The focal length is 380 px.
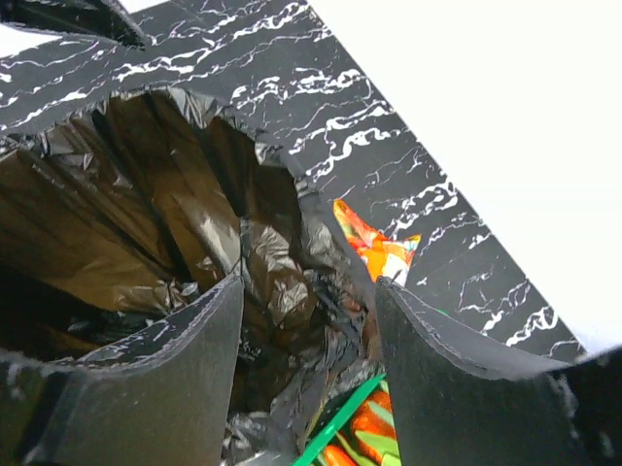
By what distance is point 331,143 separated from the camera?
557 mm

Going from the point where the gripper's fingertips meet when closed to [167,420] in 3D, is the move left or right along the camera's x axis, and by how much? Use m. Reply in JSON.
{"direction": "left", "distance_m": 0.026}

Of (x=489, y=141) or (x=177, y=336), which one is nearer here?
(x=177, y=336)

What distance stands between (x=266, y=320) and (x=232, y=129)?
0.559 feet

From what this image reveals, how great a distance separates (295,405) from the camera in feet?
0.588

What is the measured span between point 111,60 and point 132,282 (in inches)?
15.13

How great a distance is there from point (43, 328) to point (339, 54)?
21.62 inches

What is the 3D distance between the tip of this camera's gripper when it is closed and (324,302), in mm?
51

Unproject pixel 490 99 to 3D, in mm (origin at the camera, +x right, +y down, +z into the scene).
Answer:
(199, -156, 428)

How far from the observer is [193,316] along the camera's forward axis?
3.93 inches

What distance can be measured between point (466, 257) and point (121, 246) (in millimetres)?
421

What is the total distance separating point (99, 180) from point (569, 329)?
0.564 metres

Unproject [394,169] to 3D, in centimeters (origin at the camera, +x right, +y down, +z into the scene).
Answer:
(11.5, -9.9, 55.3)

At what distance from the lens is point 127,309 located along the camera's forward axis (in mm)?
389

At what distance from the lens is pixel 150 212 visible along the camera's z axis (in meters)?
0.312

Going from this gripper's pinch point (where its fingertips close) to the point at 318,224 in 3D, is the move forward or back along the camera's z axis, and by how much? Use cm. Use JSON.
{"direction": "forward", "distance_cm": 5.5}

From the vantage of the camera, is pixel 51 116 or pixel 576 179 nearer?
pixel 576 179

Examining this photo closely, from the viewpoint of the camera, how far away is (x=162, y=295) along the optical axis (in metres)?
0.392

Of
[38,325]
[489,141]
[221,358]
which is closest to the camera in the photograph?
[221,358]

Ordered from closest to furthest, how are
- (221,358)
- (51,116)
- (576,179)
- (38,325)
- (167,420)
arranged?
(167,420)
(221,358)
(38,325)
(576,179)
(51,116)

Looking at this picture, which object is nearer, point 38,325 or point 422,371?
point 422,371

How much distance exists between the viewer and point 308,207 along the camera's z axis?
0.684 feet

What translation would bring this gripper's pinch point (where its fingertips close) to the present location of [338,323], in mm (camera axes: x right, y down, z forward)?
(14, 24, 40)

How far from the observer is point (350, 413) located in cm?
38.0

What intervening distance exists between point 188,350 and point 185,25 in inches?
26.05

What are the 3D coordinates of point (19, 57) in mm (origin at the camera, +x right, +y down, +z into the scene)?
(-433, -264, 554)

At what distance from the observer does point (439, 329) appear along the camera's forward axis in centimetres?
9.1
